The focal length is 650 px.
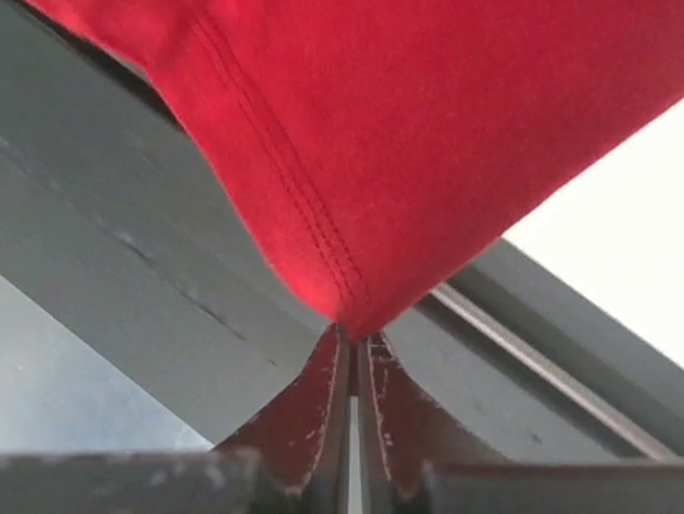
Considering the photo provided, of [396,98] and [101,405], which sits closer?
[396,98]

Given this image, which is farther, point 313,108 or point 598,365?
point 598,365

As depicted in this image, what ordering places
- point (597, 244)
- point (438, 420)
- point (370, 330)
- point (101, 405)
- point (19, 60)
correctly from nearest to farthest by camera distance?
point (438, 420) → point (370, 330) → point (597, 244) → point (19, 60) → point (101, 405)

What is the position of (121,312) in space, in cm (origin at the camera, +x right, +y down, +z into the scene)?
(-9.3, 2.3, 27.5)

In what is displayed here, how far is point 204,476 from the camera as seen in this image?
0.034 m

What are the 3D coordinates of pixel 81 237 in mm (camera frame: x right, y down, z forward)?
(-106, -8, 265)

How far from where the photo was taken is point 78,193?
25.5cm

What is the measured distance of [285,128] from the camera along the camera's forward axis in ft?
0.563

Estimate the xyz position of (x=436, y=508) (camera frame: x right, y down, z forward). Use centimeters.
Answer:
(0.5, 1.3, 3.2)

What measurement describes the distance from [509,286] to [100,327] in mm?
182

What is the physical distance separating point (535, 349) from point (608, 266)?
1.51 inches

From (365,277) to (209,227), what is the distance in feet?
0.317

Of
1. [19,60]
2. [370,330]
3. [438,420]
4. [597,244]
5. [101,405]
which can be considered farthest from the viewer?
[101,405]

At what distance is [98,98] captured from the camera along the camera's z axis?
0.756 feet

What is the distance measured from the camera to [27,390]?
0.339m

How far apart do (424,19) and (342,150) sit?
3.7 cm

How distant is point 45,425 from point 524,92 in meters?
0.310

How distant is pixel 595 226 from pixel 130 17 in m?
0.148

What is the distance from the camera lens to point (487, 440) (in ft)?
0.731

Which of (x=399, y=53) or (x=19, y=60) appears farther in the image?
(x=19, y=60)

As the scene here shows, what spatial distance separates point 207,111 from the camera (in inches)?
7.17

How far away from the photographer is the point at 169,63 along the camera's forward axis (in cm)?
18.8

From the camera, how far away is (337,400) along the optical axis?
0.097m
